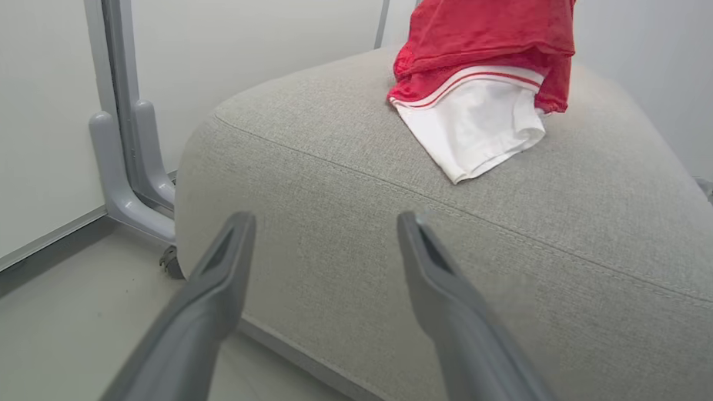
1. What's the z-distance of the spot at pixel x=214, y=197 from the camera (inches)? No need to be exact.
15
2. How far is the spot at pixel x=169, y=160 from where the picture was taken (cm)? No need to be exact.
73
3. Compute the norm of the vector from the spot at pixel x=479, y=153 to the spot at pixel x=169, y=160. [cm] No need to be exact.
63
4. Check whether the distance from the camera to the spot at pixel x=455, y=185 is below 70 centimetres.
yep
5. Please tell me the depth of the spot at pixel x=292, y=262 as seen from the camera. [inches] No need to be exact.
14
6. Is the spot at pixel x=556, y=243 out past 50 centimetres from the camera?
nope
